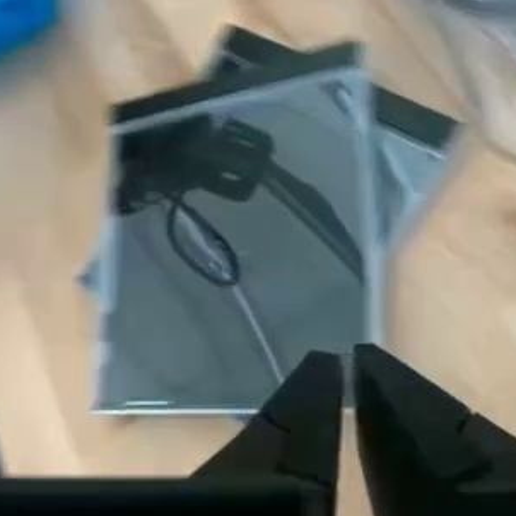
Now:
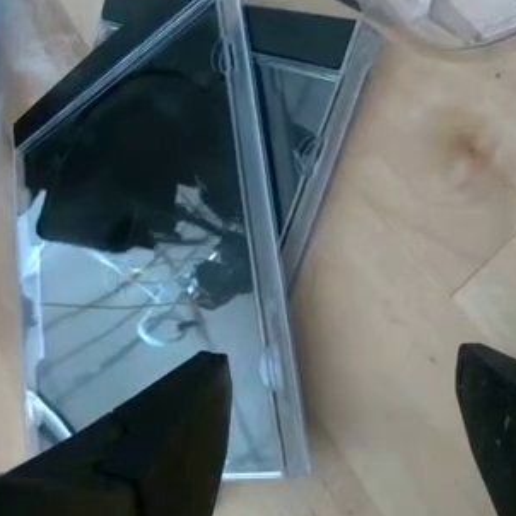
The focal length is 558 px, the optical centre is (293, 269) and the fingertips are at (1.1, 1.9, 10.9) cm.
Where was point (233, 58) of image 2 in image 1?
[362, 121]
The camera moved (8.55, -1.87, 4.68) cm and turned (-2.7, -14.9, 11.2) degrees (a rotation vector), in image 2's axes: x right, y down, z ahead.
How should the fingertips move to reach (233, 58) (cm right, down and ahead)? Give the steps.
In image 1: (362, 121)
Lens distortion: small
Corrected for the turn = (362, 121) rotated by (2.7, 14.9, -11.2) degrees = (483, 56)
Shift in x = 483 - 233 = 250 px
Pixels from centre = 483 - 293 = 190 px
Depth = (focal length * move right - pixels from centre * move ahead) / shift = (558 * 8.55 - 190 * 4.68) / 250 = (4770.9 - 889.2) / 250 = 3881.7 / 250 = 15.5 cm
Right of the camera = (x - centre x) * depth / focal length = (233 - 293) * 15.5 / 558 = -1.7 cm
Down from the camera = (y - centre y) * depth / focal length = (58 - 269) * 15.5 / 558 = -5.9 cm
From the fingertips = (right, down, depth) - fingertips = (-1.7, -5.9, 15.5) - (1.1, 1.9, 10.9) = (-2.8, -7.8, 4.6) cm
Between the fingers? no
